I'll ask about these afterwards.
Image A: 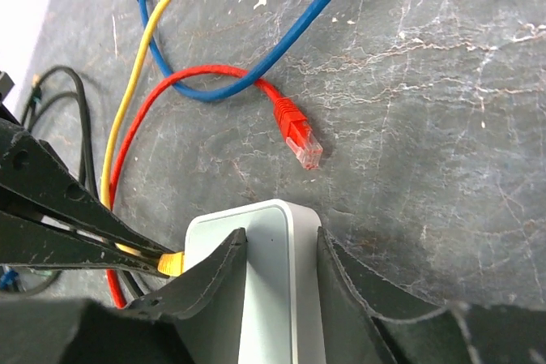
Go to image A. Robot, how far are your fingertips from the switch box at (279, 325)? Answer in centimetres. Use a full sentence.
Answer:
The gap between the jaw tips and the switch box at (279, 325) is about 3.6 cm.
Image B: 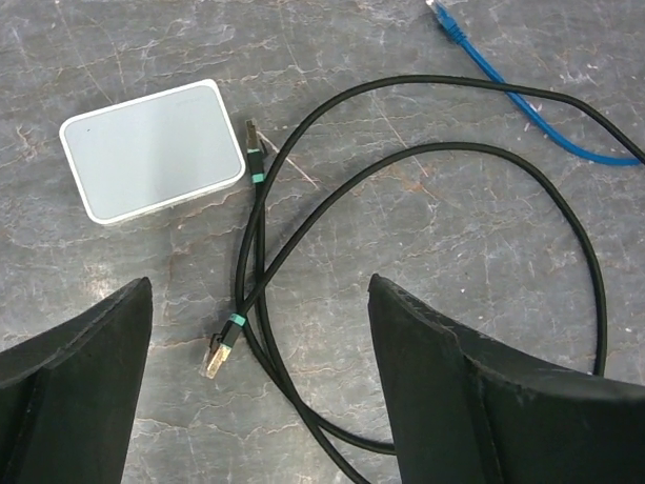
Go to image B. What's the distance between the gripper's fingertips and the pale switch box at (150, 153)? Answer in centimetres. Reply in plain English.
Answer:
Distance from the fingertips to the pale switch box at (150, 153): 16.9 cm.
